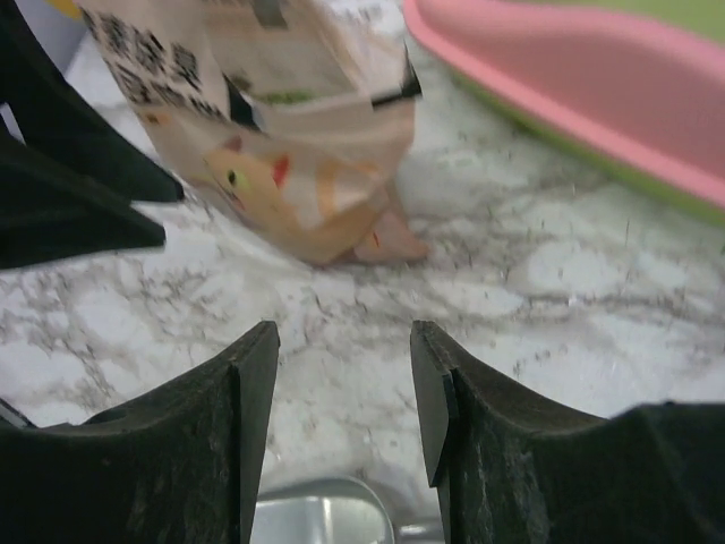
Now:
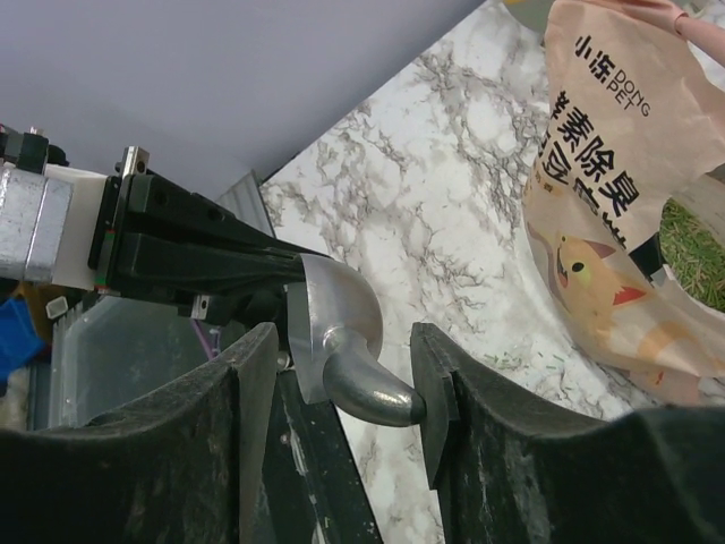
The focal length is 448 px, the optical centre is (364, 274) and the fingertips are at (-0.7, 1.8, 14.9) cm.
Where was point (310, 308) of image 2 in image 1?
out of view
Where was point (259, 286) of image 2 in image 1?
out of view
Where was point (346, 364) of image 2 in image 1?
out of view
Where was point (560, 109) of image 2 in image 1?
[94, 29]
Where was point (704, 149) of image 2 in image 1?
out of view
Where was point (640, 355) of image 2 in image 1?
[325, 217]
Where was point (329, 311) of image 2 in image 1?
out of view
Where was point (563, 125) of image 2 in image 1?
[108, 42]
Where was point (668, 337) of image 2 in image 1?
[329, 180]
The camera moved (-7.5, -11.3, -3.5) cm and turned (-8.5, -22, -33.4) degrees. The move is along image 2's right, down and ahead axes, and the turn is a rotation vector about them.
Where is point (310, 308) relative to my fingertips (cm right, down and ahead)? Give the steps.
In image 1: out of view, so can't triangulate
Depth by eye: about 21.4 cm
Right of the camera = (x - centre x) * depth / focal length = (310 - 364) * 21.4 / 448 = -2.6 cm
Down from the camera = (y - centre y) * depth / focal length = (308 - 274) * 21.4 / 448 = 1.6 cm
From the fingertips = (right, down, depth) - fingertips = (-2.6, 1.6, 21.4) - (-0.7, 1.8, 14.9) = (-1.9, -0.2, 6.5) cm
If I closed now, would that point be between the fingertips? no
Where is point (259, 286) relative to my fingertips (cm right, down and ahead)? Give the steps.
In image 1: out of view, so can't triangulate
Depth by eye: about 27.7 cm
Right of the camera = (x - centre x) * depth / focal length = (259 - 364) * 27.7 / 448 = -6.5 cm
Down from the camera = (y - centre y) * depth / focal length = (286 - 274) * 27.7 / 448 = 0.7 cm
From the fingertips = (right, down, depth) - fingertips = (-6.5, 0.7, 27.7) - (-0.7, 1.8, 14.9) = (-5.8, -1.1, 12.8) cm
If I closed now, would that point be between the fingertips? no
